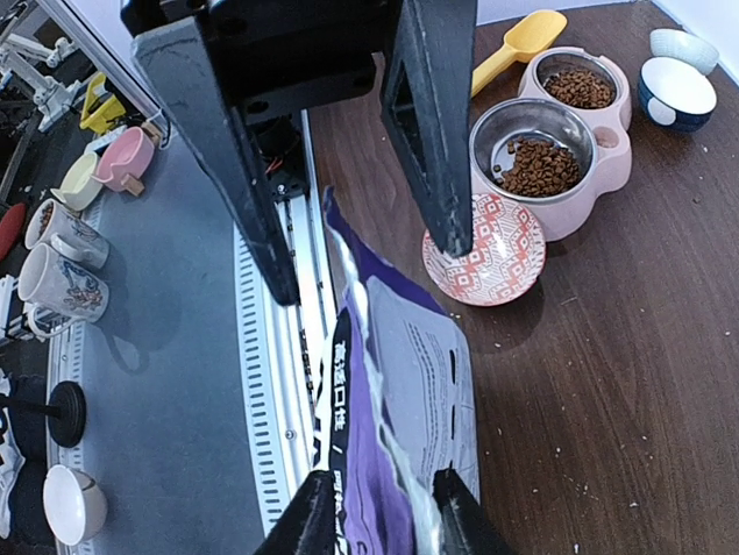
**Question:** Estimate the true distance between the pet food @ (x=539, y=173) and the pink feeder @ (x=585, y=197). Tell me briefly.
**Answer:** It's about 57 millimetres.

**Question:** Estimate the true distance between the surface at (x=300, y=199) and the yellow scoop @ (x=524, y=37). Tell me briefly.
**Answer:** It's about 400 millimetres.

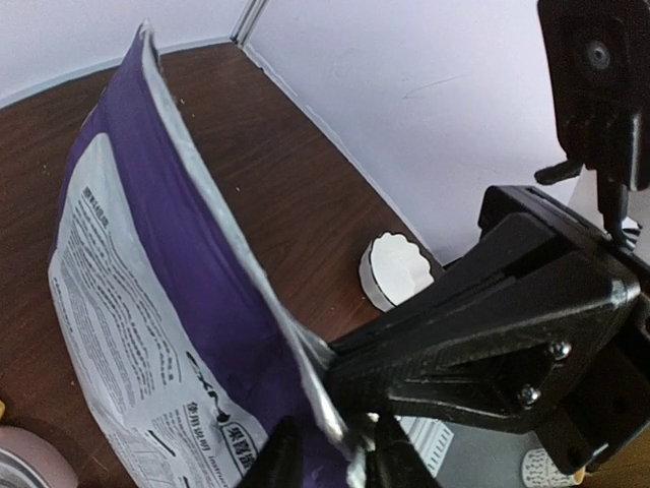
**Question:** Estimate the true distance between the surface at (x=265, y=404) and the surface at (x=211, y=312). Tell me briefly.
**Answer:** It's about 30 millimetres.

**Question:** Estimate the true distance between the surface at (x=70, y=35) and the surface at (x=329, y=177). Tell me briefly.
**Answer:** It's about 499 millimetres.

